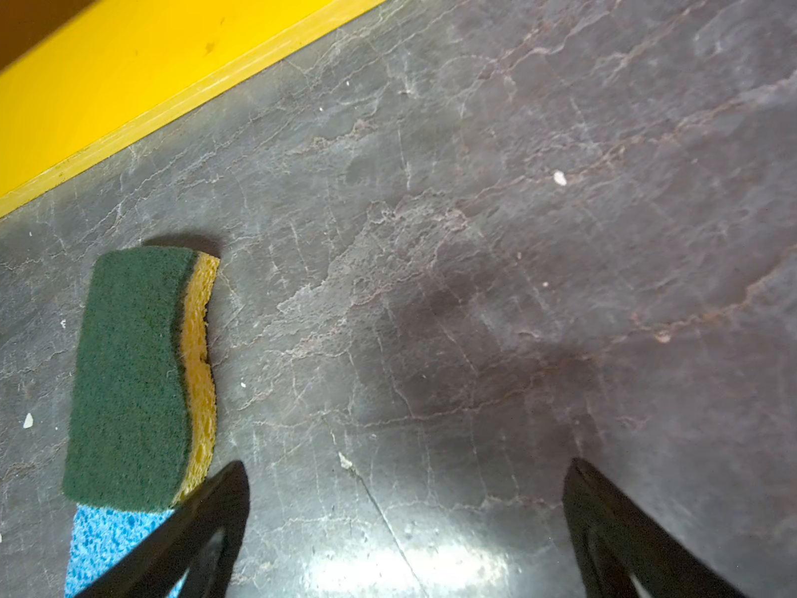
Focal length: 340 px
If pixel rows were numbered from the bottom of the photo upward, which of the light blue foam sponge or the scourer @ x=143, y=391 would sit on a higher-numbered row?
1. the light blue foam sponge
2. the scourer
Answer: 2
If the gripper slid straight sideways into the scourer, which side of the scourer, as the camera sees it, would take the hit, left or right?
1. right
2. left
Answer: 1
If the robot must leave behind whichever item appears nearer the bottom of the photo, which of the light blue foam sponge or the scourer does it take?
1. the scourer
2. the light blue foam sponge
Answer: 1
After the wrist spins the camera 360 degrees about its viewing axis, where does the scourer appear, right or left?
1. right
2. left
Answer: 2
